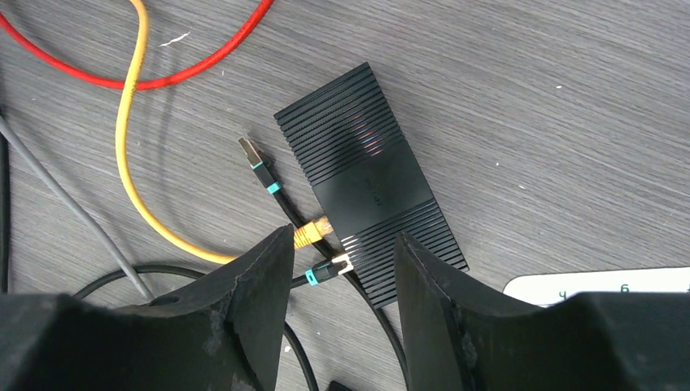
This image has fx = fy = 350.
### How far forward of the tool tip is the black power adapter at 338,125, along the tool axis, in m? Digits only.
0.085

